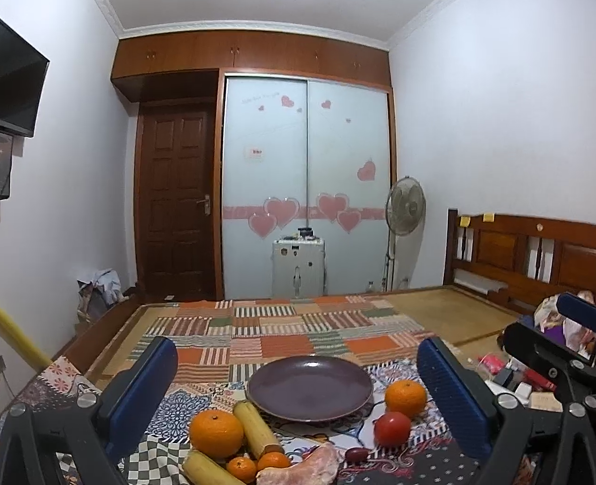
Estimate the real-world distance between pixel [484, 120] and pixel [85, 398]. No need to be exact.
approx. 198 cm
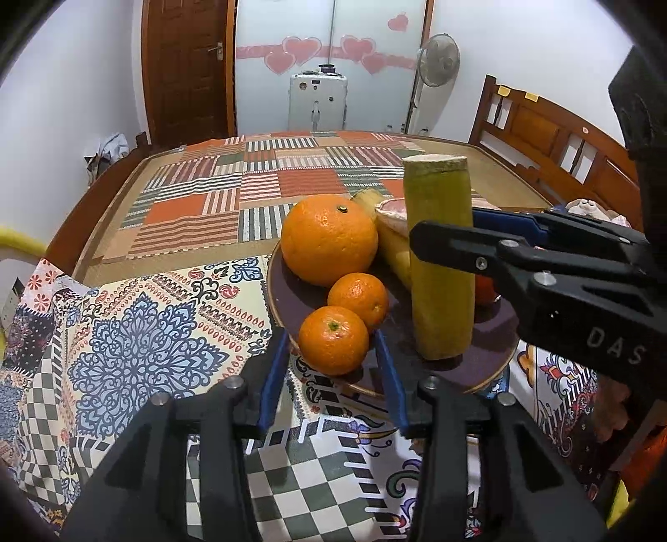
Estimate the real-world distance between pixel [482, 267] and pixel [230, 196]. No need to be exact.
approx. 68 cm
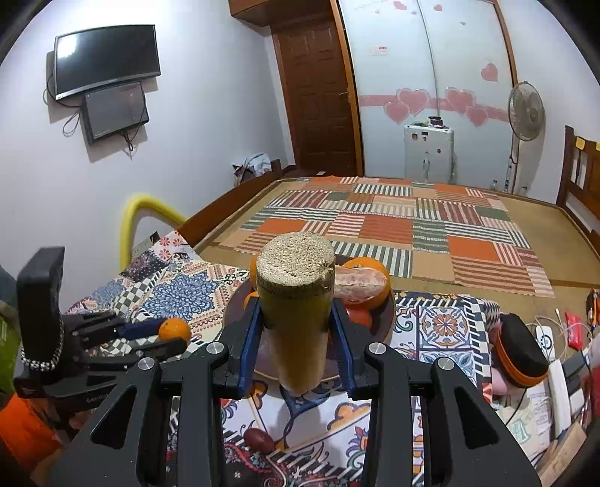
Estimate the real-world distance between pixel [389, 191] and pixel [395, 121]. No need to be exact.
approx. 110 cm
